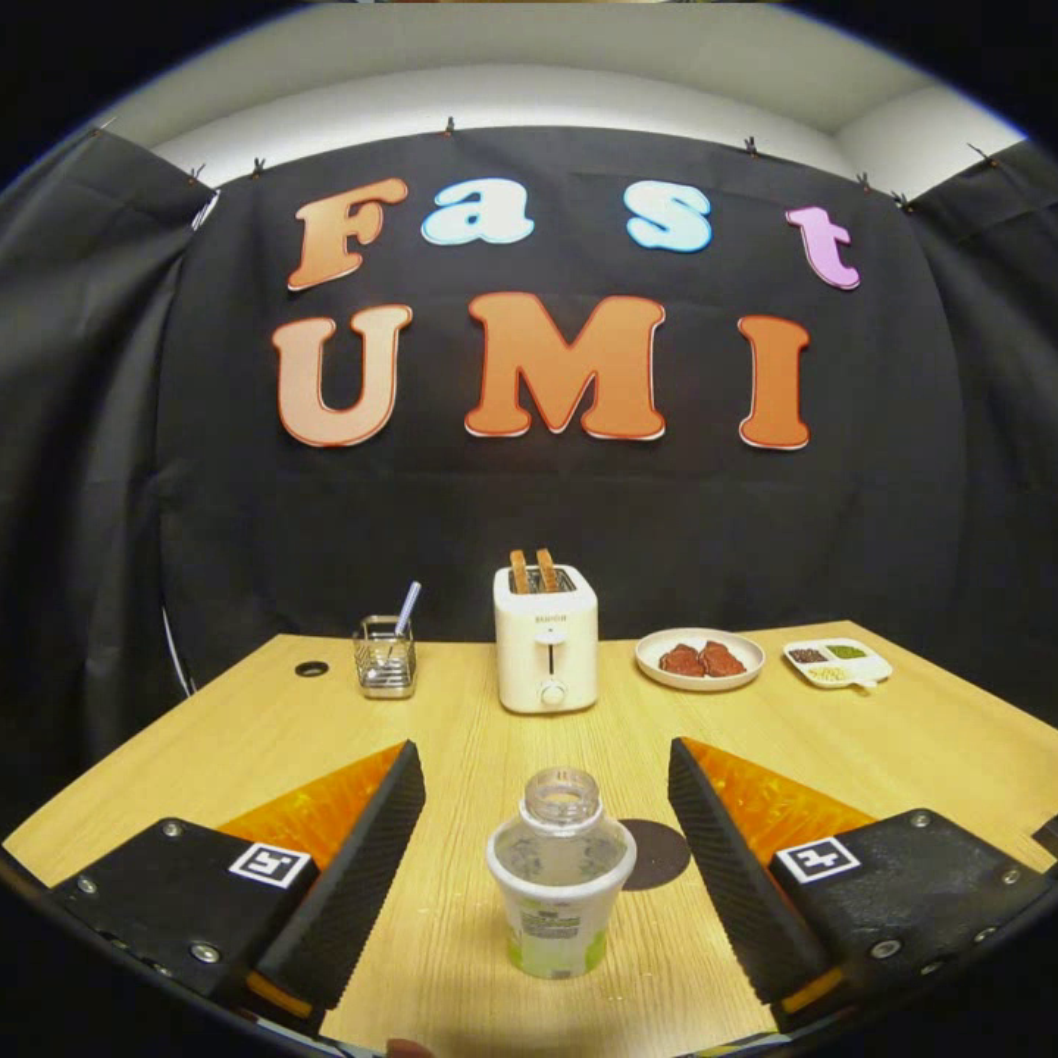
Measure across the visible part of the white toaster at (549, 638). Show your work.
Actual size ~ 11.5 cm
Edges: (497, 641), (596, 636)
Apparent size = sqrt((596 - 497)**2 + (641 - 636)**2) = 99 px
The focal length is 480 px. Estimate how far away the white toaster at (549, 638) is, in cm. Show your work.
Distance = focal length * actual size / apparent size = 480 * 11.5 / 99 = 55.8 cm
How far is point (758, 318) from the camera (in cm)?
78.3
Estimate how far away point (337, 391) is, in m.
0.771
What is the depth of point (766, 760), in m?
0.423
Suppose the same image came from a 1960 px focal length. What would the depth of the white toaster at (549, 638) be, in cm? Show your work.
Distance = focal length * actual size / apparent size = 1960 * 11.5 / 99 = 227.7 cm
